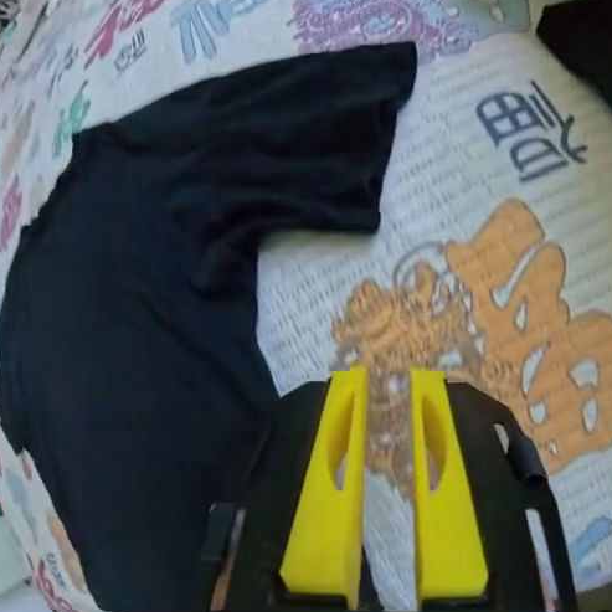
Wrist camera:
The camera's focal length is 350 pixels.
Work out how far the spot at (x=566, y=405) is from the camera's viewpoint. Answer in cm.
15.8 centimeters
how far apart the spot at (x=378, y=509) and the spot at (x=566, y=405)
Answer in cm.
14.2 centimeters
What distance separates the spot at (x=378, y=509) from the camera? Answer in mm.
205 millimeters
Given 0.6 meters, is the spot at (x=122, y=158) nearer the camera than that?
Yes
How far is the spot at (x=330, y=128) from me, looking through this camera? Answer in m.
0.233 meters
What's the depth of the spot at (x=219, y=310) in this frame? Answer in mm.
265 millimeters
